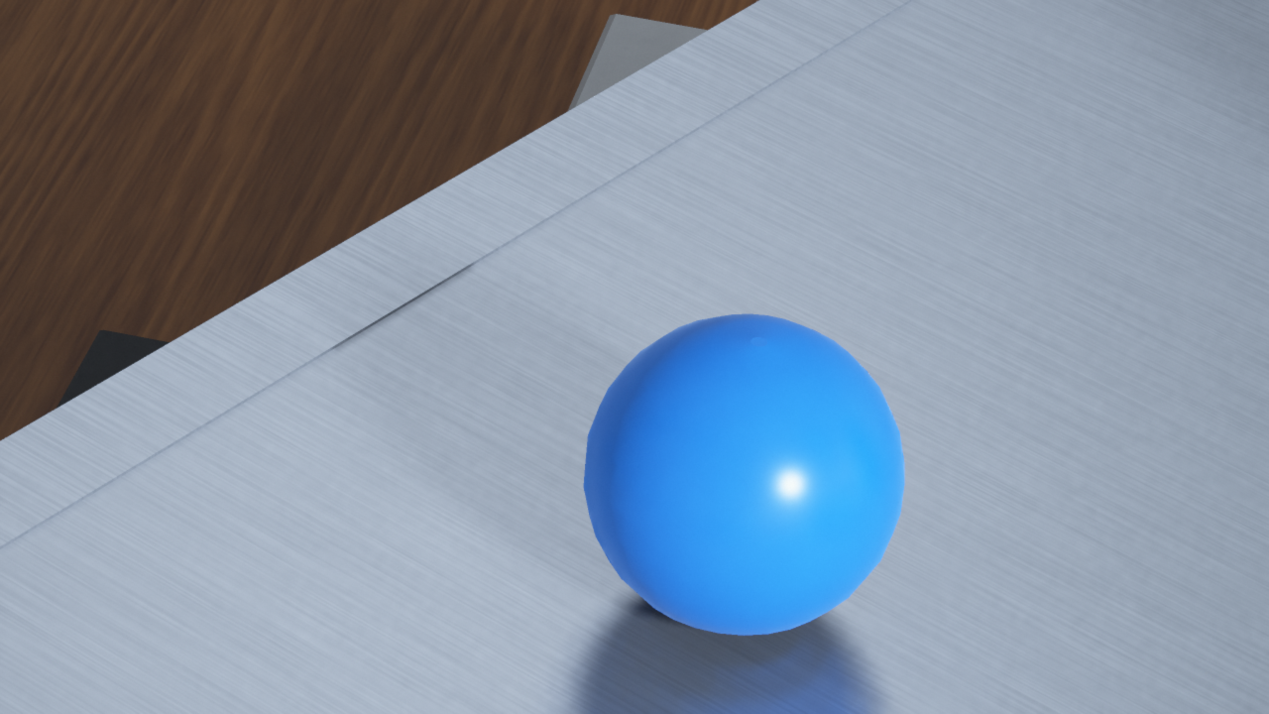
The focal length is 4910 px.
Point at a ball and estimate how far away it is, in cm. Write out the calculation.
Position in the image: (744, 474)
Edge pixels: (624, 367), (863, 579)
Size in pixels = √((863 - 624)² + (579 - 367)²) = 319 px
Actual size ≈ 4.2 cm
Distance = focal length · actual size / size in pixels = 4910 · 4.2 / 319 = 64.6 cm
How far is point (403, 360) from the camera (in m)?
0.708
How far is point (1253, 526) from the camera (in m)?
0.690
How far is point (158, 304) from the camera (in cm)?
285.7
